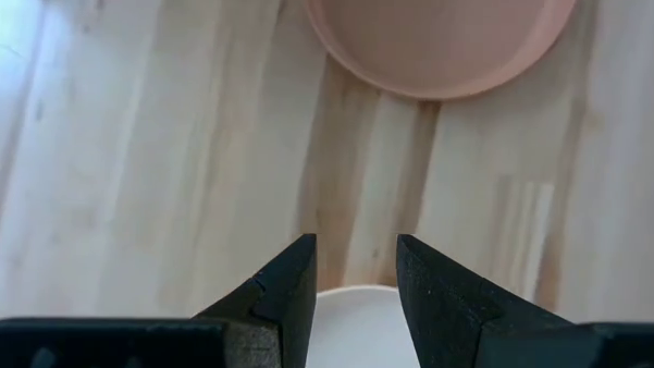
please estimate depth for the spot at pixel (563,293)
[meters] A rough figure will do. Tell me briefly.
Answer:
In this image, the depth of the spot at pixel (563,293) is roughly 0.24 m.
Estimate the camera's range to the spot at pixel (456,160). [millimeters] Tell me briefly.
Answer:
Measured from the camera, the spot at pixel (456,160) is 250 mm away.
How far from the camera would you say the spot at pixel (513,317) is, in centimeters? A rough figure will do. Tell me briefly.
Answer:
The estimated depth of the spot at pixel (513,317) from the camera is 6 cm.
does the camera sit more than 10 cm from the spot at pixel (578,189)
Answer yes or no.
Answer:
Yes.
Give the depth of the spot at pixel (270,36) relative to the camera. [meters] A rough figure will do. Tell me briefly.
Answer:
The distance between the lens and the spot at pixel (270,36) is 0.26 m.
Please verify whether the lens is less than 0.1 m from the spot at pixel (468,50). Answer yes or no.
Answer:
No.
